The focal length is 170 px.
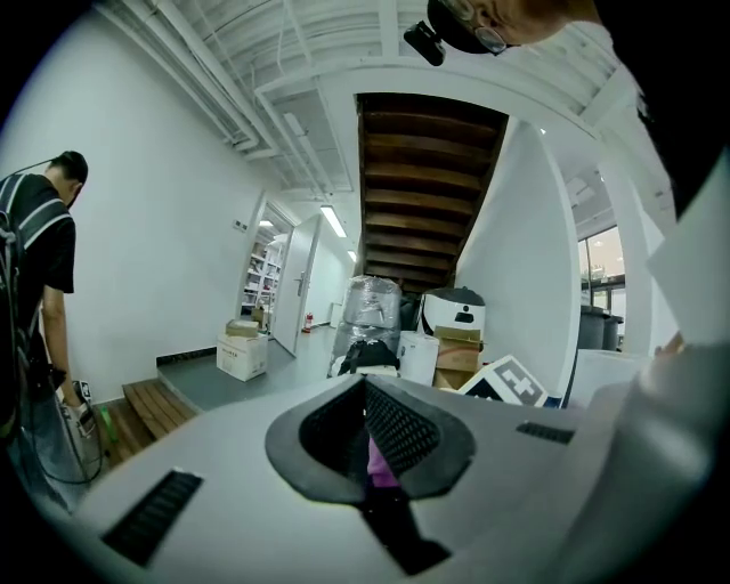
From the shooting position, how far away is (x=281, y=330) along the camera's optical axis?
8.019 ft

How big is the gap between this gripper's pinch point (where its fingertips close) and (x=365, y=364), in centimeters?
99.7

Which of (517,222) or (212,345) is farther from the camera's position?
(212,345)

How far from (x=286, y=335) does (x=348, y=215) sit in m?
2.393

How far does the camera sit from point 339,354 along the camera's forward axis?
4.651 ft

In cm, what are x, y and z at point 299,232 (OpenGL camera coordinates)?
(-104.5, 94.9, -262.8)

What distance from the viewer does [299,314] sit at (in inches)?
85.82

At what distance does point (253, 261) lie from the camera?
449.8 cm

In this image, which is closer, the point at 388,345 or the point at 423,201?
the point at 388,345

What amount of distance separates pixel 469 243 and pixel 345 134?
75.82 inches

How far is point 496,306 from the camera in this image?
1298mm

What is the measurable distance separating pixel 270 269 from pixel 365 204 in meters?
4.234

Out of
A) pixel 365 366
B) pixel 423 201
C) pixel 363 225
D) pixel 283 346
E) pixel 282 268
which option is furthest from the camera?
pixel 282 268

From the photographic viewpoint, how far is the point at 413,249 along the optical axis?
82.06 inches

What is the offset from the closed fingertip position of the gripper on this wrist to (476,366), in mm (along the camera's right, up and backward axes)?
(778, -482, -913)

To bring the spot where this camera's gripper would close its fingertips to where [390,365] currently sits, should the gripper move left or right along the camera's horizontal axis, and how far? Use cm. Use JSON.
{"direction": "right", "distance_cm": 17.3}

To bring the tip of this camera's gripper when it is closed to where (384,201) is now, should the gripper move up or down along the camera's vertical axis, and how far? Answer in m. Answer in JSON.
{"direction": "up", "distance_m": 0.989}

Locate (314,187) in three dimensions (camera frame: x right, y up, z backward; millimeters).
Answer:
(-686, 1428, -2136)

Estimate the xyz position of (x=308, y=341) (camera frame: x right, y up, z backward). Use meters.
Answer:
(-0.993, -0.925, -2.954)

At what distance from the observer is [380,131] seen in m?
1.235

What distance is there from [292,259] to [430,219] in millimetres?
2056

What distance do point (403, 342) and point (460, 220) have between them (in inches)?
60.37

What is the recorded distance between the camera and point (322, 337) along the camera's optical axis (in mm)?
3437

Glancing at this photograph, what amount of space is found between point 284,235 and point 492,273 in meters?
3.527

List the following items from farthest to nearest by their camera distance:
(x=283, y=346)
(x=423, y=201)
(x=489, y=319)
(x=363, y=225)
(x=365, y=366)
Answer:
1. (x=283, y=346)
2. (x=363, y=225)
3. (x=423, y=201)
4. (x=489, y=319)
5. (x=365, y=366)

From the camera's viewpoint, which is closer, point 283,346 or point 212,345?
point 212,345

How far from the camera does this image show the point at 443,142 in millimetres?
1174
